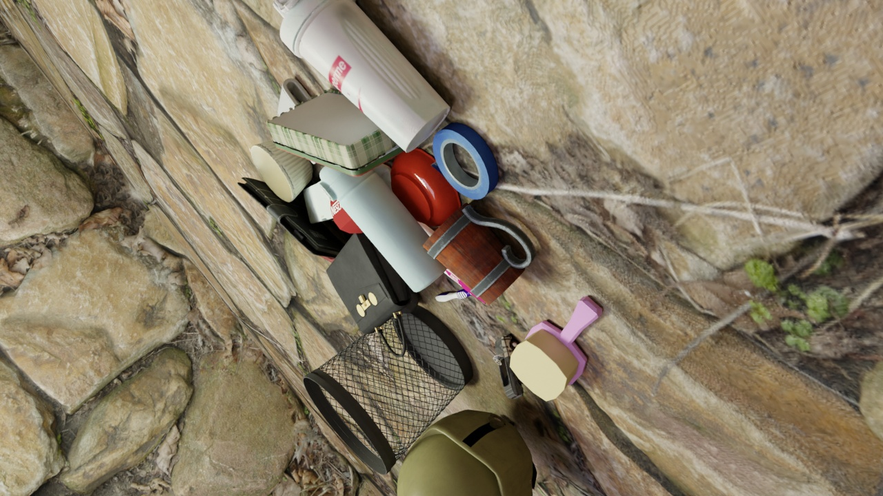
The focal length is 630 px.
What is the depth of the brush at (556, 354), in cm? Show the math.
Opposite edges: (524, 386), (602, 308)
Physical span parallel to the image plane ≈ 14.4 cm
Apparent span = sqrt((602 - 524)^2 + (386 - 308)^2) = 110 px
Depth = focal length * physical span / apparent span = 630 * 14.4 / 110 = 82.5 cm
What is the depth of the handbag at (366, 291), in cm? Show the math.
Opposite edges: (345, 243), (391, 318)
Physical span parallel to the image plane ≈ 14.3 cm
Apparent span = sqrt((391 - 345)^2 + (318 - 243)^2) = 88 px
Depth = focal length * physical span / apparent span = 630 * 14.3 / 88 = 102.4 cm
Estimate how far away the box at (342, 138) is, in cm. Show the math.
Opposite edges: (267, 124), (401, 150)
Physical span parallel to the image plane ≈ 17.8 cm
Apparent span = sqrt((401 - 267)^2 + (150 - 124)^2) = 136 px
Depth = focal length * physical span / apparent span = 630 * 17.8 / 136 = 82.5 cm
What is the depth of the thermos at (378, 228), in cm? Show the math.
Opposite edges: (327, 167), (429, 285)
Physical span parallel to the image plane ≈ 21.0 cm
Apparent span = sqrt((429 - 327)^2 + (285 - 167)^2) = 156 px
Depth = focal length * physical span / apparent span = 630 * 21.0 / 156 = 84.8 cm
